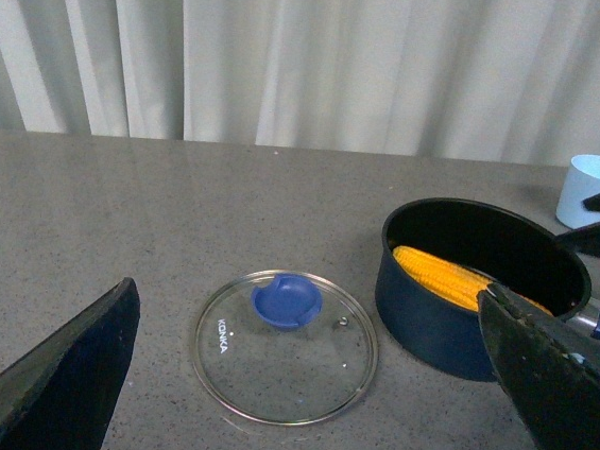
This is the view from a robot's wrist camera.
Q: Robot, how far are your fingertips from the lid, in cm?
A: roughly 29.7 cm
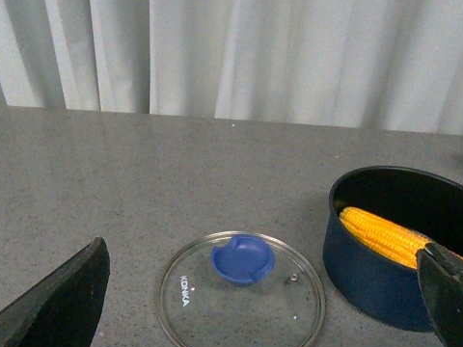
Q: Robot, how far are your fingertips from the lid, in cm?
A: roughly 29.9 cm
